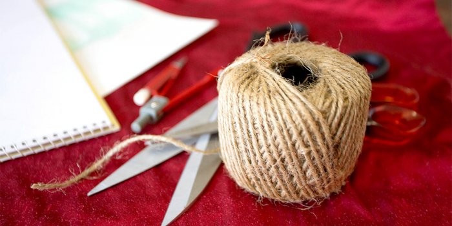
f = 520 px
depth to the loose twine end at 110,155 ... 0.270 m
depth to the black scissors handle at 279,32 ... 0.355 m
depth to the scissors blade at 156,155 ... 0.275 m
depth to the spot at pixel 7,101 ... 0.295 m
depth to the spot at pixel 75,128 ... 0.283 m
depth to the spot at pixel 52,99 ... 0.299 m
